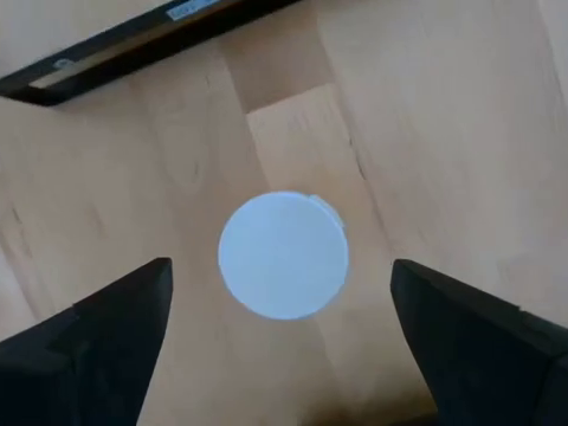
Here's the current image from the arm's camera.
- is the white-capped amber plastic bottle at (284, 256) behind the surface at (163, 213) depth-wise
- Nope
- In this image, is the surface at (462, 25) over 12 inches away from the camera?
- Nope
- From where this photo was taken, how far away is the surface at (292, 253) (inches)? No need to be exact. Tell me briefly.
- Maybe 5 inches.
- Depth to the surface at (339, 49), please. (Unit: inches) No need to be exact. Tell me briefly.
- 8 inches from the camera.
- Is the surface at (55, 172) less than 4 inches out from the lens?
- Nope
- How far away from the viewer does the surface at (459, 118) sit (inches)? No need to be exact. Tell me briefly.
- Somewhere near 8 inches.
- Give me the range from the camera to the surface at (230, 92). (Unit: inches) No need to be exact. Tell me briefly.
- Maybe 8 inches.
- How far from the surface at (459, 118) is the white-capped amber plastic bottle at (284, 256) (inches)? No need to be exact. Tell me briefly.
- About 5 inches, straight-line.
